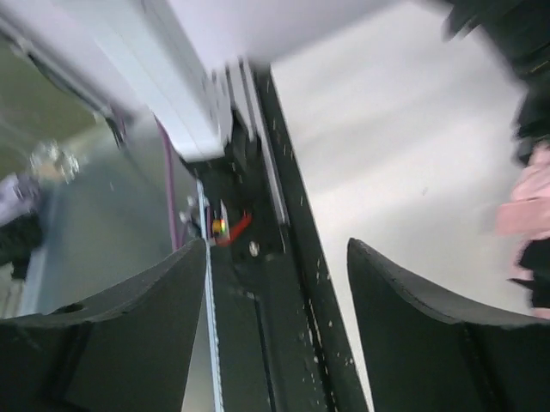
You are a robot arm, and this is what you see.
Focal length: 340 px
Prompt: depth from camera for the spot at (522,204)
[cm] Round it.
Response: 28 cm

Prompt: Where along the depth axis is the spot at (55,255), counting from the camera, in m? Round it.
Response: 0.64 m

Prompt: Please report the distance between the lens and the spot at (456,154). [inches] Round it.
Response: 16 in

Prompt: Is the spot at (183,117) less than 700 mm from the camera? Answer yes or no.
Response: yes

